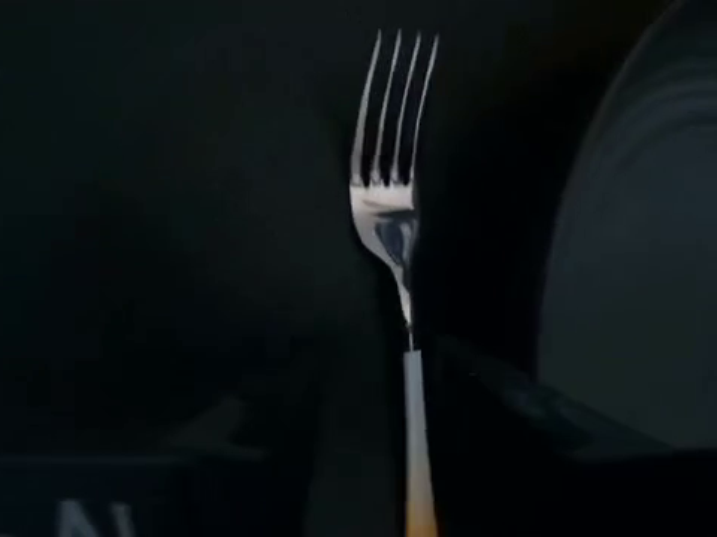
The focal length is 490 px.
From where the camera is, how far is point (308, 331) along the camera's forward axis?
0.127 m

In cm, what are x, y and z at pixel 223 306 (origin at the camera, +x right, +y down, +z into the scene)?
(-3.4, 1.0, 11.9)

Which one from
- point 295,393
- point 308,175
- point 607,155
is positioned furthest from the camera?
point 607,155

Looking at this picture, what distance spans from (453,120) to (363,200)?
0.038 metres

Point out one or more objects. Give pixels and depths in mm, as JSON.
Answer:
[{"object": "plate", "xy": [689, 237], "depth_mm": 187}, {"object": "fork", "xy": [393, 224], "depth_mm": 130}]

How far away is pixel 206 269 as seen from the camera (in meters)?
0.118

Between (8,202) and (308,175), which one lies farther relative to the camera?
(308,175)

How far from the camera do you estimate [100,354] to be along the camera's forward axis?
0.108 metres

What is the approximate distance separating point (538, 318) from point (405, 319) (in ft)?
0.115

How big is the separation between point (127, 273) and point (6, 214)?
27 millimetres

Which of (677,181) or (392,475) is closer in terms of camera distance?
(392,475)

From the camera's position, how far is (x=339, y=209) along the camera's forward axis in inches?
5.12

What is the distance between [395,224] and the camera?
0.130m

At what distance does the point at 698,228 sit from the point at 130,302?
201 millimetres

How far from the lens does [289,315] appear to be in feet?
0.411

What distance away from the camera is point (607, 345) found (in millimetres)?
169

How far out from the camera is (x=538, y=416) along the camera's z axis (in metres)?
0.067

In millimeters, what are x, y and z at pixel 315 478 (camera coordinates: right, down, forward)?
(-12, 57, 130)
